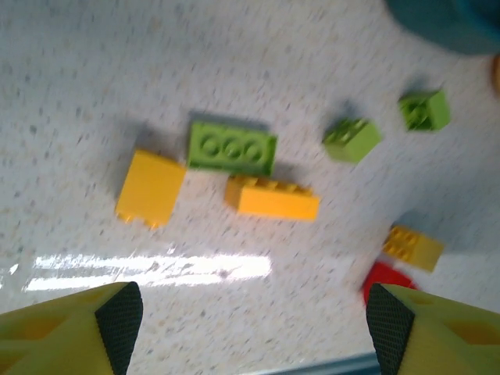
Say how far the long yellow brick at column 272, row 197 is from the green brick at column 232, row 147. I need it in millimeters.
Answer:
45 millimeters
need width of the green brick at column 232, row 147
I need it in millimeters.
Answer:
33 millimeters
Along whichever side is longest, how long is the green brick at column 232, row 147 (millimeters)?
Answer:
64 millimeters
